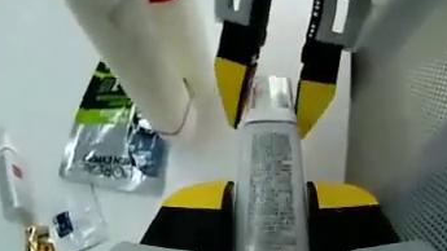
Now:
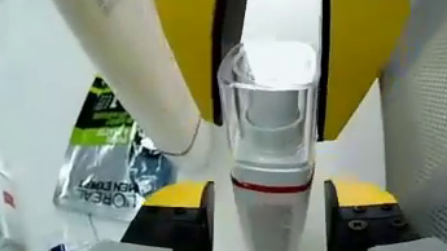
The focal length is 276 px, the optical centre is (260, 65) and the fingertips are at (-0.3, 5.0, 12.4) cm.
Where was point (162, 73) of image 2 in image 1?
[159, 68]
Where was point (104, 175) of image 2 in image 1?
[105, 150]
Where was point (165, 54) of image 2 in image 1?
[162, 53]
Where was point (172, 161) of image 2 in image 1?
[165, 139]
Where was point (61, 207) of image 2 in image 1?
[66, 178]
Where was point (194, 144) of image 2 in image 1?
[184, 126]
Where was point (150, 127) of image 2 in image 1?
[148, 111]
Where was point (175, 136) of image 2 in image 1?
[169, 119]
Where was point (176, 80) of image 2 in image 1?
[171, 73]
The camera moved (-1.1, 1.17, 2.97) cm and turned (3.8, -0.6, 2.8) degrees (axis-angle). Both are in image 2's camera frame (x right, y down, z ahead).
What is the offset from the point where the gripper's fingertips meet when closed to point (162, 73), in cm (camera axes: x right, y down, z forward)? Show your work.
Match in image 1: (159, 68)
Lens distortion: small
Corrected for the turn = (159, 68) rotated by (-3.8, 0.6, -2.8) degrees = (163, 91)
Parallax in y = 91 - 73 = 18 px
Pixels from centre = 91 - 65 = 26 px
Depth = (focal length * move down - pixels from centre * move ahead) / parallax = (276 * 1.17 - 26 * 2.97) / 18 = (322.92 - 77.22) / 18 = 245.7 / 18 = 13.6 cm
Right of the camera: about -5.1 cm
Down from the camera: about 0.4 cm
Offset = (right, down, depth) - fingertips = (-5.1, 0.4, 13.6) - (-0.3, 5.0, 12.4) = (-4.8, -4.6, 1.2) cm
Is that point where the fingertips would close? no
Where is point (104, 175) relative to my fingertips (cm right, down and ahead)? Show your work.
Match in image 1: (105, 150)
Lens distortion: too large to triangulate
Estimated depth: about 18.3 cm
Right of the camera: about -12.6 cm
Down from the camera: about 8.9 cm
Offset = (right, down, depth) - fingertips = (-12.6, 8.9, 18.3) - (-0.3, 5.0, 12.4) = (-12.3, 3.9, 5.9) cm
Is that point where the fingertips would close? no
